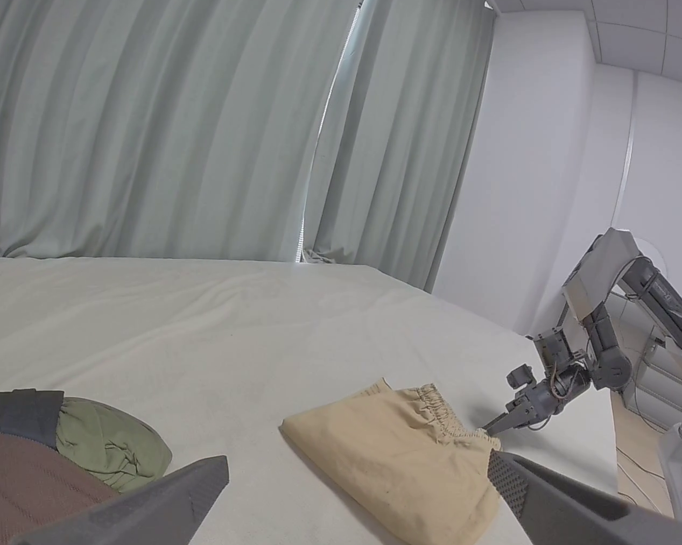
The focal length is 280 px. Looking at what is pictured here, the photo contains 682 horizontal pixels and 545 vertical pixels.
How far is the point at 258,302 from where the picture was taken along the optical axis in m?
0.780

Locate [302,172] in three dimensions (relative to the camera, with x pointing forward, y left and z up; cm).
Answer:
(135.7, 18.7, 49.2)

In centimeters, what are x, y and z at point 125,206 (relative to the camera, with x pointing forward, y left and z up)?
(92.7, 82.5, 28.2)

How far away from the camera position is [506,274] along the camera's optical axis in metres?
1.947

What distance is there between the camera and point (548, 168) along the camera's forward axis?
5.723 feet

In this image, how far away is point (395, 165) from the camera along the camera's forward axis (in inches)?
67.94

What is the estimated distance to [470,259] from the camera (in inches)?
83.63

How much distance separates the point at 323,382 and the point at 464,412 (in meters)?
0.270

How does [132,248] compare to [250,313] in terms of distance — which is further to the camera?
[132,248]

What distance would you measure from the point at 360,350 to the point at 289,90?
1180 mm

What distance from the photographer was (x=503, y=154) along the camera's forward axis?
6.385ft

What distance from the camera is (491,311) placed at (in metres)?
2.002

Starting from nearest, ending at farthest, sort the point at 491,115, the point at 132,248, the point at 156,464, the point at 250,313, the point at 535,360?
the point at 156,464, the point at 250,313, the point at 535,360, the point at 132,248, the point at 491,115

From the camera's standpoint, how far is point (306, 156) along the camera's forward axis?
1337mm

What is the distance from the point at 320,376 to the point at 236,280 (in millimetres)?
583

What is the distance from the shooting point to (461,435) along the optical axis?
344mm

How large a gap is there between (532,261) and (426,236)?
83.1 centimetres

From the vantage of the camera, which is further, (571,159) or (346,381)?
(571,159)

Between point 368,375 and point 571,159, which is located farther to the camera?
point 571,159

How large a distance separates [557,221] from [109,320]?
263.1cm

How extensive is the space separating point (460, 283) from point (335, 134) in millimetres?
1496

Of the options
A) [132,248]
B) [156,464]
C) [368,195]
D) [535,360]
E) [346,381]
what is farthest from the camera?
[368,195]

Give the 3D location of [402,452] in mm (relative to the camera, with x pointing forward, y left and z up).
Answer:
(296, -76, -222)
